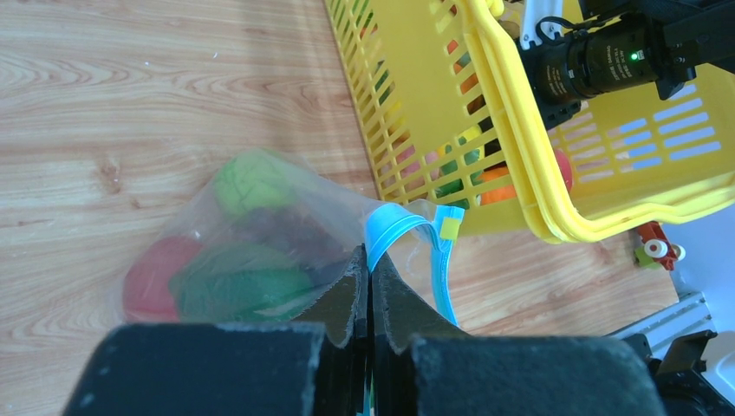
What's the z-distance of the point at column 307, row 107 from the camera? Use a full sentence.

In this image, the depth of the point at column 307, row 107 is roughly 16.4 inches.

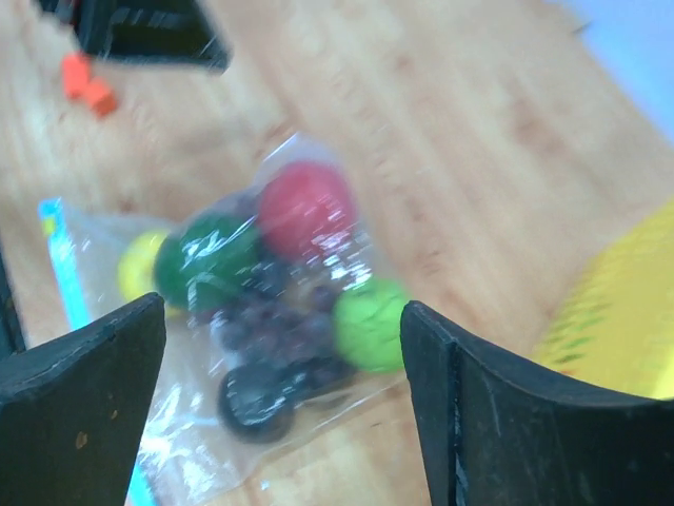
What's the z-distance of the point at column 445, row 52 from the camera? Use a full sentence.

In this image, the depth of the point at column 445, row 52 is roughly 21.7 inches.

